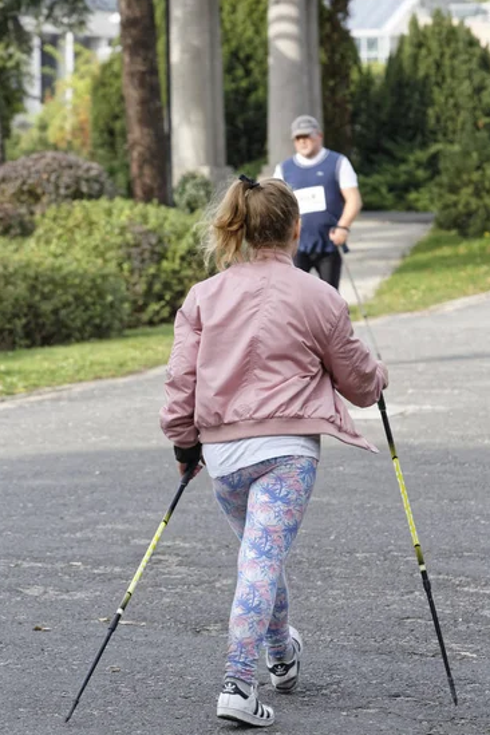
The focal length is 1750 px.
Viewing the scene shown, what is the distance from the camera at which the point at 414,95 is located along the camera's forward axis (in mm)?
41123

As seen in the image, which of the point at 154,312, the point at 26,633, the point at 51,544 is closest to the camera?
the point at 26,633

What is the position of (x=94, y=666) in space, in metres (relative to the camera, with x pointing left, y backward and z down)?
(0.42, -4.88, 0.83)

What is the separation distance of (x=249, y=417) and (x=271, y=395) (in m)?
0.08

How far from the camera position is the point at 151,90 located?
2337 cm

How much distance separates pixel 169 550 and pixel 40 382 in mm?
6669

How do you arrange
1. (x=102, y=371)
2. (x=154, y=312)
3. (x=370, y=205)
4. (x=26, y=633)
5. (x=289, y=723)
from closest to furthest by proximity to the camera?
(x=289, y=723) < (x=26, y=633) < (x=102, y=371) < (x=154, y=312) < (x=370, y=205)

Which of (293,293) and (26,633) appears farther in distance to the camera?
(26,633)

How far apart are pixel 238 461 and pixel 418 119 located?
37.2 metres

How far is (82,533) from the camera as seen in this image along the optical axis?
305 inches

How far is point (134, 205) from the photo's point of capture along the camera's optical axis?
71.6 ft

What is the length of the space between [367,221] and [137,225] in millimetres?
16073

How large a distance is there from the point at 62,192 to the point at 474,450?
14.3m

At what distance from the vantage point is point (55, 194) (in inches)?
926

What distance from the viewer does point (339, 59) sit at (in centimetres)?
3960

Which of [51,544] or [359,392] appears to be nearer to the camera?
[359,392]

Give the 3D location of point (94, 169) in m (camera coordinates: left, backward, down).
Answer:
(2.06, -23.98, -2.71)

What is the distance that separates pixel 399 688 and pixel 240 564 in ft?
2.31

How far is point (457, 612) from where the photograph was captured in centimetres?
620

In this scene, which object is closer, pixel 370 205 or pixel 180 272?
pixel 180 272

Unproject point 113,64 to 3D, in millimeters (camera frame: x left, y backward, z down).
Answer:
(3057, -40671, -7014)

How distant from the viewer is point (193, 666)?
555 cm

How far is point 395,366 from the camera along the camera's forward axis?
14036mm
